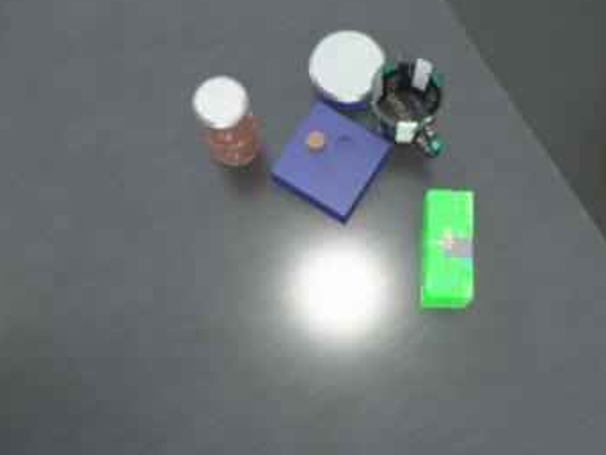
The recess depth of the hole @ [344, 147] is 0.5 cm.
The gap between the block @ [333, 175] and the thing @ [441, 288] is 6.2 cm.
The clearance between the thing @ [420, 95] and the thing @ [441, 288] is 4.3 cm.
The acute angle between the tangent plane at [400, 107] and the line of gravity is 90°.
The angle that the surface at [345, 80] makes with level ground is 0°.
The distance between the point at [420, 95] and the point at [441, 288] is 23.6 cm.
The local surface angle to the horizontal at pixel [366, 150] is 0°.
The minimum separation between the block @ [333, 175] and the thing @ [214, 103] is 3.2 cm.
